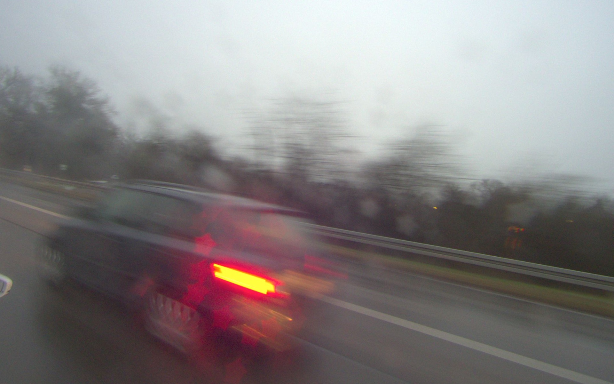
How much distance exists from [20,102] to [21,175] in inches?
1212

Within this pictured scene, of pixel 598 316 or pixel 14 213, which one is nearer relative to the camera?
pixel 598 316

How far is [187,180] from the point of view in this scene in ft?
84.4

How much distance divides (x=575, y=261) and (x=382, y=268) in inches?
447

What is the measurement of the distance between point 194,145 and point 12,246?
64.6ft

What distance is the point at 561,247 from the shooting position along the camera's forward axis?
14.2 m

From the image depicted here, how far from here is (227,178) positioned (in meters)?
24.0

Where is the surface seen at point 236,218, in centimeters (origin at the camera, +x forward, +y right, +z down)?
(285, -65, 15)

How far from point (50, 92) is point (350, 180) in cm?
5223

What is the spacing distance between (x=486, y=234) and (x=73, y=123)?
2421 inches

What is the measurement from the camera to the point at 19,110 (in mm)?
45392

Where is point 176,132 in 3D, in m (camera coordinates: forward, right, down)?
(28.08, -11.79, -5.81)

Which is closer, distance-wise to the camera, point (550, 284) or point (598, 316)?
point (598, 316)

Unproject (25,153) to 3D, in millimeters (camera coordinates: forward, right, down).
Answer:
(24766, -22202, -3562)

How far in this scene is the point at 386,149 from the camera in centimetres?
2259

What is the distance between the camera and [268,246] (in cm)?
241

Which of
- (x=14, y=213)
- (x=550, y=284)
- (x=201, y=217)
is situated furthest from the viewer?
(x=550, y=284)

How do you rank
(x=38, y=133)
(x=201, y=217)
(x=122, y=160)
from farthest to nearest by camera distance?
1. (x=38, y=133)
2. (x=122, y=160)
3. (x=201, y=217)

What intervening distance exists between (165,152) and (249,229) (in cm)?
2940

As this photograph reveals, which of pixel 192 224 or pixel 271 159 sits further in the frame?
pixel 271 159

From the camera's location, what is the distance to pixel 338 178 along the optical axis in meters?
19.5

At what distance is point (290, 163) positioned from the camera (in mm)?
20529

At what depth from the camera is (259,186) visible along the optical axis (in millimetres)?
20588
